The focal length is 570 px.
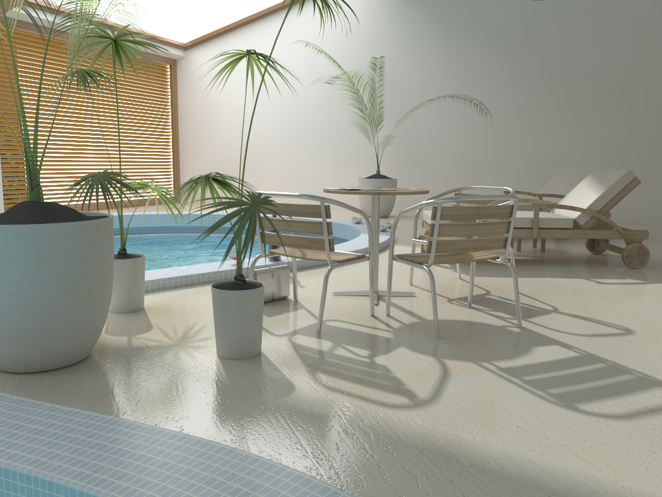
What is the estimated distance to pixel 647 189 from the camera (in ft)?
28.8

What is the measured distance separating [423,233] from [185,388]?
18.1ft

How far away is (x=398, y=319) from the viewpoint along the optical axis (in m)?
3.32

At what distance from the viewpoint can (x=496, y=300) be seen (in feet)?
12.5

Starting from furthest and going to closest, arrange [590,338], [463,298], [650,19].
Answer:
[650,19]
[463,298]
[590,338]

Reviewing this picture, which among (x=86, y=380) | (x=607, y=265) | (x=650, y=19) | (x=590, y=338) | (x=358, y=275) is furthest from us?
(x=650, y=19)

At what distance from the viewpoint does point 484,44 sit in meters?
9.48

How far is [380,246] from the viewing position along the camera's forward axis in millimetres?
5923

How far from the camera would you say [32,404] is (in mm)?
1929

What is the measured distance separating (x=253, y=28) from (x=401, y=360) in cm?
1000

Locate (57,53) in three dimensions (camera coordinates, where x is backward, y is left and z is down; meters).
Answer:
(-9.71, 4.64, -3.30)

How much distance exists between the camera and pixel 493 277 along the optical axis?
15.0ft

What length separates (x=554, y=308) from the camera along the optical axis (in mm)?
3605

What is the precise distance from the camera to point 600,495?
1565 millimetres

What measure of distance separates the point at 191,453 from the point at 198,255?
5.64 metres

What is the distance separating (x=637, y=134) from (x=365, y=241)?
5368mm

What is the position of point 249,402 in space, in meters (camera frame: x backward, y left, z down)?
(-2.15, 0.31, 0.58)

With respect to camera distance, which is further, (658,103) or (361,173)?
(361,173)

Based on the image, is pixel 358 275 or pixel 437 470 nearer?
pixel 437 470

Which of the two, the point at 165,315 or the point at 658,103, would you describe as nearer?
the point at 165,315

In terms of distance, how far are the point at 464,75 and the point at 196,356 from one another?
832 centimetres

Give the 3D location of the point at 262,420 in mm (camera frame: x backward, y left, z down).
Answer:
(-2003, 241, 600)

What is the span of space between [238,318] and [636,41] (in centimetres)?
852
